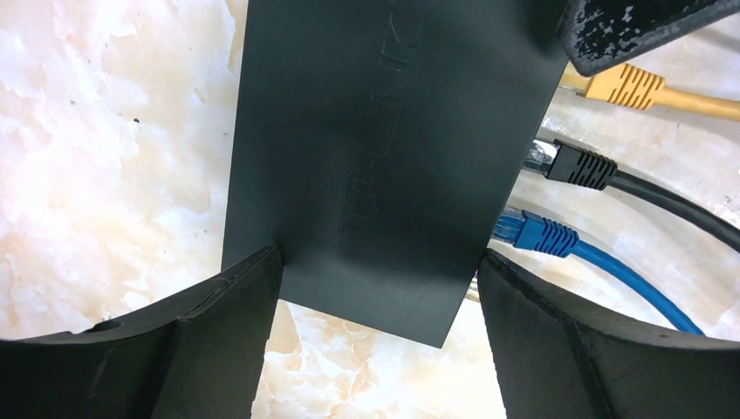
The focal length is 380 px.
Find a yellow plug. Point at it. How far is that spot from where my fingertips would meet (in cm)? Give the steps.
Where the fingertips would meet: at (376, 258), depth: about 14.9 cm
Yellow plug: at (627, 86), depth: about 12.0 cm
Forward = object depth - fingertip depth = 12.0 - 14.9 = -2.9 cm
Right of the fingertips: about 8.1 cm
Down from the fingertips: about -5.9 cm
Straight-line distance = sqrt(forward^2 + right^2 + down^2) = sqrt((-2.9)^2 + 8.1^2 + (-5.9)^2) = 10.4 cm
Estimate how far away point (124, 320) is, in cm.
7.9
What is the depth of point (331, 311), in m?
0.158
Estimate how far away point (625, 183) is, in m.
0.137
